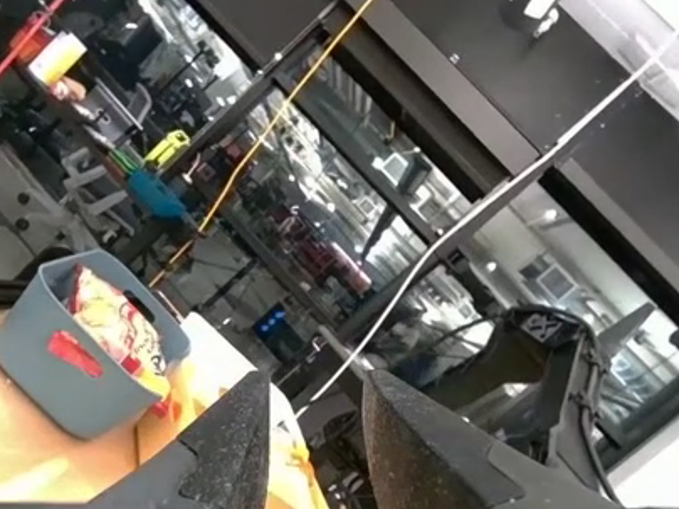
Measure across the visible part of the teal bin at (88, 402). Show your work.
True span ≈ 13.5 cm
Opposite edges: (29, 285), (151, 403)
Apparent span = √((151 - 29)² + (403 - 285)²) = 170 px
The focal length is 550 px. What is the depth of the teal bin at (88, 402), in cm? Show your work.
Distance from the camera = focal length × true span / apparent span = 550 × 13.5 / 170 = 43.7 cm
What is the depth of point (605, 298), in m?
3.359
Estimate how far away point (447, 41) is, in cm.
330.6
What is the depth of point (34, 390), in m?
0.436
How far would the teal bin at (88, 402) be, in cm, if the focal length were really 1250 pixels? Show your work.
Distance from the camera = focal length × true span / apparent span = 1250 × 13.5 / 170 = 99.3 cm
